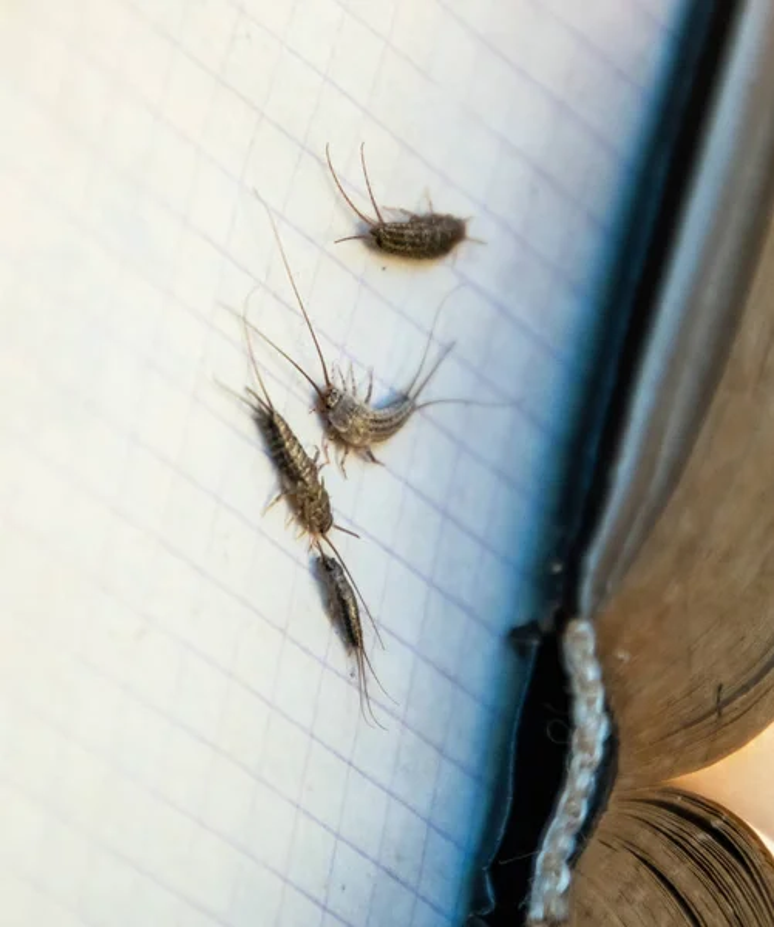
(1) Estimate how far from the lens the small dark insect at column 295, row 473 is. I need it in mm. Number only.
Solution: 139
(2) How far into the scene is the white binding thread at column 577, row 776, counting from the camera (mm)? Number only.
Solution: 134
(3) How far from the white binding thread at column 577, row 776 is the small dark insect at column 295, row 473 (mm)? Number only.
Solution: 38
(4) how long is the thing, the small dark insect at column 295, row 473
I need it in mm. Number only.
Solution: 34
